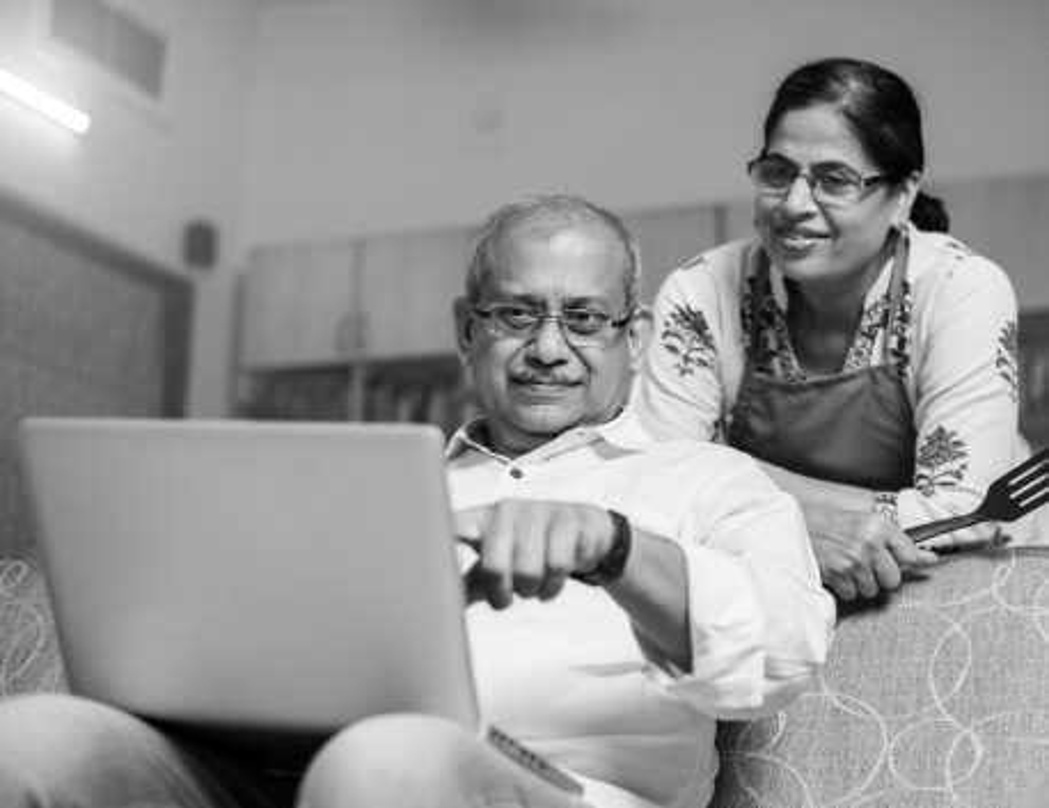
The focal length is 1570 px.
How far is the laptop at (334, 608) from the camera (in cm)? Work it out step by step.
Edges: (22, 424), (581, 792)
Physical size ≈ 44.6 cm
Size in the image = √((581 − 22)² + (792 − 424)²) = 669 px
Distance = focal length × physical size ÷ size in the image = 1570 × 44.6 ÷ 669 = 104.7 cm
